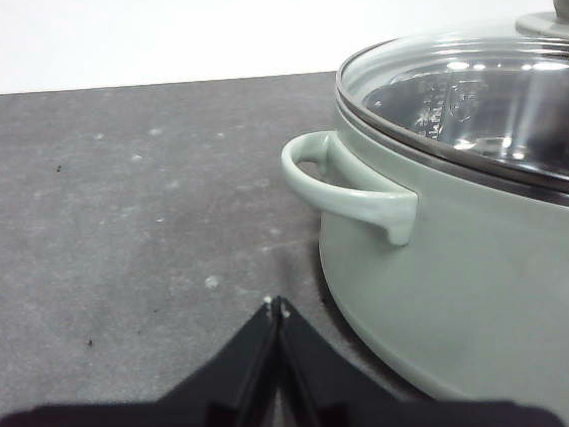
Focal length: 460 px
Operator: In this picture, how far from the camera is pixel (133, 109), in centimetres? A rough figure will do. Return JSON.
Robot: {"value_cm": 61}
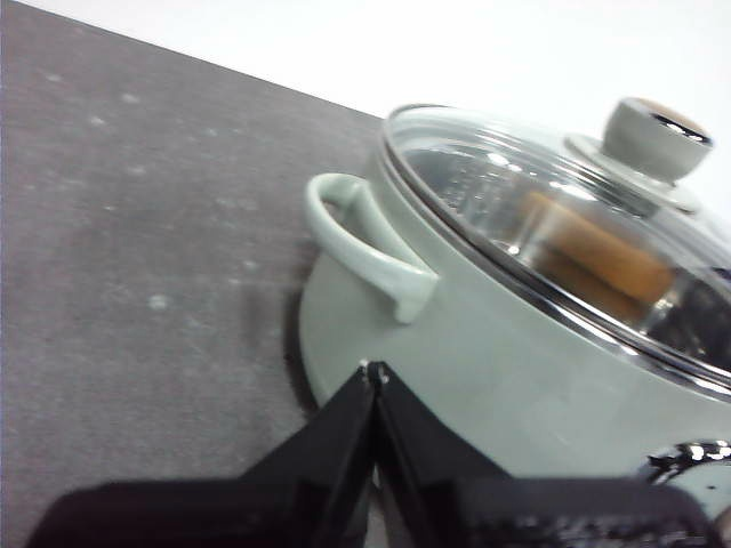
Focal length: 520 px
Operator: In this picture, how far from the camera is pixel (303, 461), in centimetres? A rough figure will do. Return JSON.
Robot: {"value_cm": 8}
